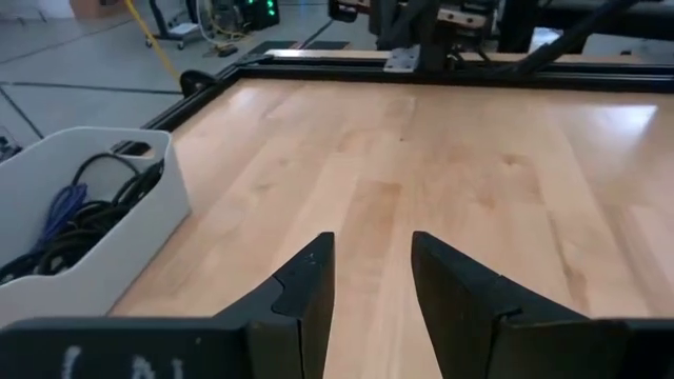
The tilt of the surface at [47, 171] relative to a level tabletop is 80°.
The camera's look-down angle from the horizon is 38°.
